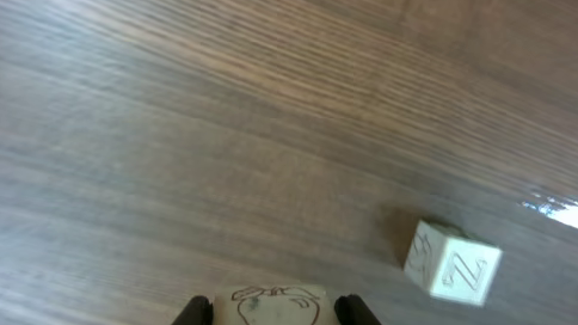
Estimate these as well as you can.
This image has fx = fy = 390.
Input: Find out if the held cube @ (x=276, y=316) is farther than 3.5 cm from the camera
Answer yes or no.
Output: Yes.
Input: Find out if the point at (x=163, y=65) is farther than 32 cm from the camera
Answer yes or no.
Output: No.
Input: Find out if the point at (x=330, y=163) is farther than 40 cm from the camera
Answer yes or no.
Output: No.
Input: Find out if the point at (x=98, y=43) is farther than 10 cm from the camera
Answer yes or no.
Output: Yes.
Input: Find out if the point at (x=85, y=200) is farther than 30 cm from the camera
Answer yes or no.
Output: No.
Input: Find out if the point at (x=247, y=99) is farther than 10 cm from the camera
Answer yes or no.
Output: Yes.
